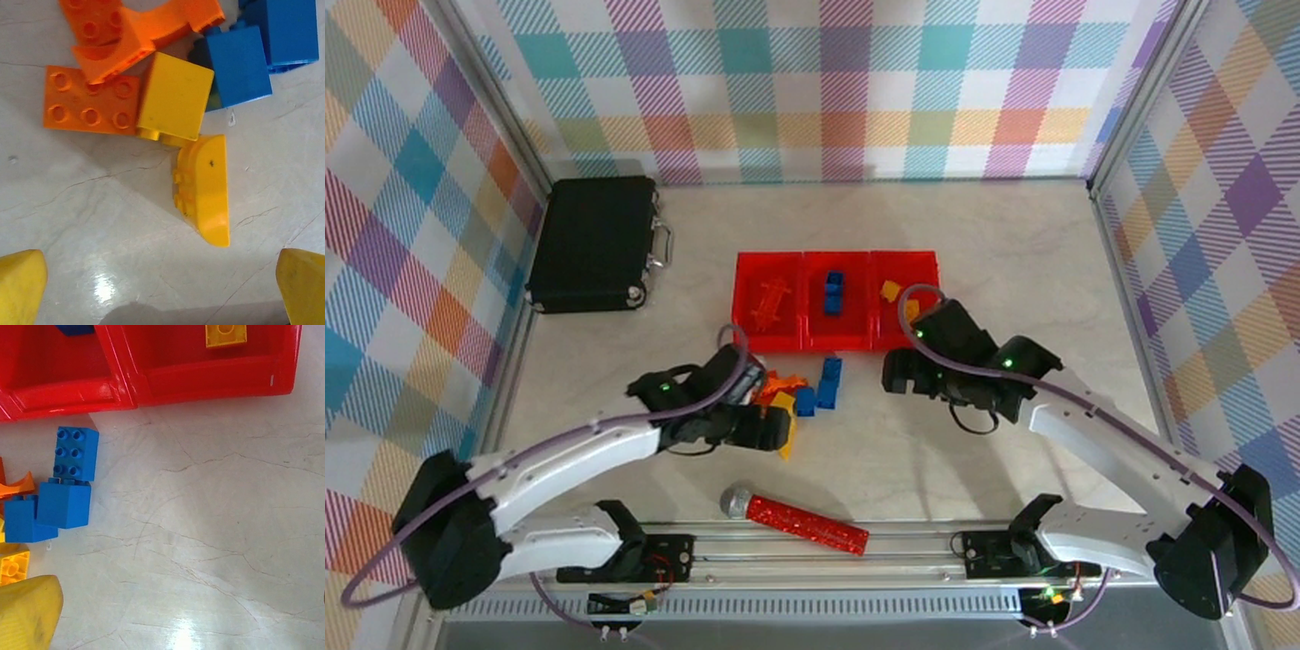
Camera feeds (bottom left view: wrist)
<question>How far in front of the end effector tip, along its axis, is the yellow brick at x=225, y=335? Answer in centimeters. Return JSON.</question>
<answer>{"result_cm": 17.1}</answer>
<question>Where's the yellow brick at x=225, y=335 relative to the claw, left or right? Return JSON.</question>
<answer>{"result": "right"}</answer>
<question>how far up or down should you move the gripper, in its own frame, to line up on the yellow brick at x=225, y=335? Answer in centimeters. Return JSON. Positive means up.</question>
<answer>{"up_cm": 8.9}</answer>
